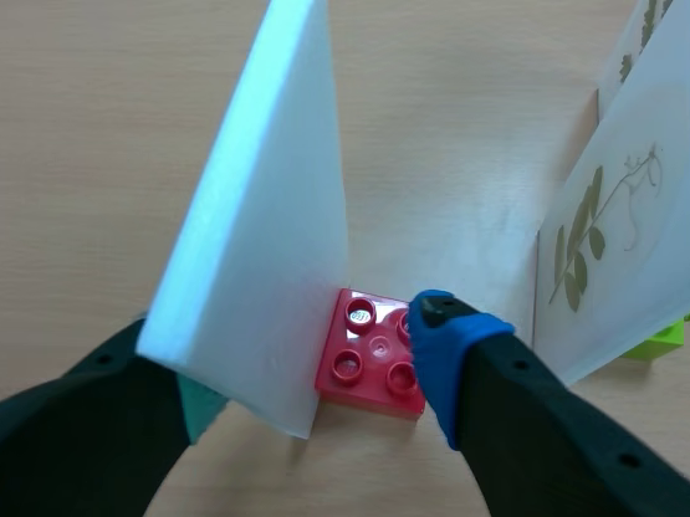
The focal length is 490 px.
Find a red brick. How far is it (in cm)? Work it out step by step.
Position in the image: (372, 354)
Opposite edges: (366, 409), (390, 299)
Size in pixels = √((390 − 366)² + (409 − 299)²) = 113 px
Real size ≈ 3.6 cm
Distance = focal length × real size / size in pixels = 490 × 3.6 / 113 = 15.6 cm
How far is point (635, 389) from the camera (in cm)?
15.6
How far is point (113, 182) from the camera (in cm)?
19.9
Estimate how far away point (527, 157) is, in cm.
19.0
